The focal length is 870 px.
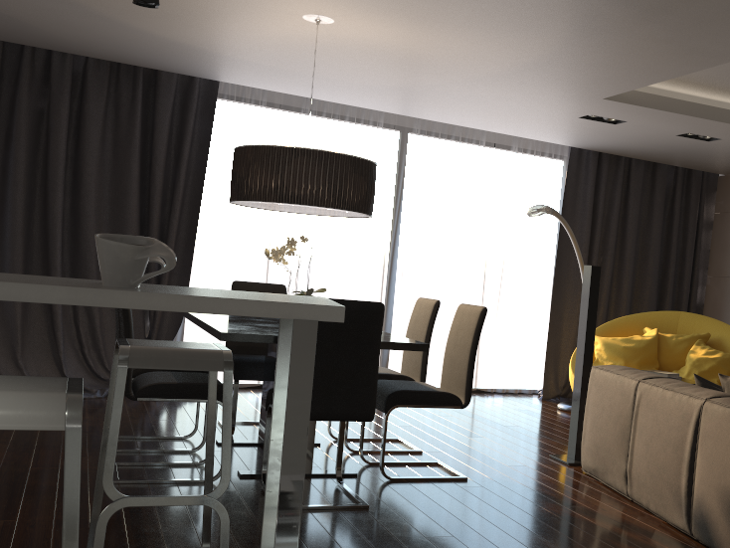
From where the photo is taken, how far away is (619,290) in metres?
8.88

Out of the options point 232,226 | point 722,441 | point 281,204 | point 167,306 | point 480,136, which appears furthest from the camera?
point 480,136

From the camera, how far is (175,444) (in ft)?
17.2

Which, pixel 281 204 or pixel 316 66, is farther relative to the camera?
pixel 316 66

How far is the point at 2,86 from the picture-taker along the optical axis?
6.82 meters

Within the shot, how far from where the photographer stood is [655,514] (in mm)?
4235

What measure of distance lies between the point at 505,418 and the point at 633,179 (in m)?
3.17

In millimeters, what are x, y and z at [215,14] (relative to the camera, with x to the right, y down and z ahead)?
(-849, -1493, 5201)

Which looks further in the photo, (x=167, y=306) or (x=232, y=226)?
(x=232, y=226)

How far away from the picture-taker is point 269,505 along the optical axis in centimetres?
282

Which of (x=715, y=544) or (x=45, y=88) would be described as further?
(x=45, y=88)

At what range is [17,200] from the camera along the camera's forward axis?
675cm

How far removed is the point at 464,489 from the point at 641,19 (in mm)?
2597

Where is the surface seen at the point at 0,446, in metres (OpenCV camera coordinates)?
(-1.93, 0.92, 4.91)

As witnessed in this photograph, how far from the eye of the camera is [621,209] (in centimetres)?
890

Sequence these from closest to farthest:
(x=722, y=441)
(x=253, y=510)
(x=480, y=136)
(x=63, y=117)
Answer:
(x=722, y=441) < (x=253, y=510) < (x=63, y=117) < (x=480, y=136)

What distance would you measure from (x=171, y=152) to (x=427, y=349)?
369cm

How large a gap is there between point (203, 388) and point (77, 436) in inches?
103

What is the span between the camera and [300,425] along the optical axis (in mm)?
2212

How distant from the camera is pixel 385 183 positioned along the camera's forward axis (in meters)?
8.17

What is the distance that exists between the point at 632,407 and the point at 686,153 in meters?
4.31

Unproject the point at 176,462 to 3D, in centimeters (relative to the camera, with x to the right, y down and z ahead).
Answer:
(-98, 99, 471)

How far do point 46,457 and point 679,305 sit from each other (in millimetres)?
6756
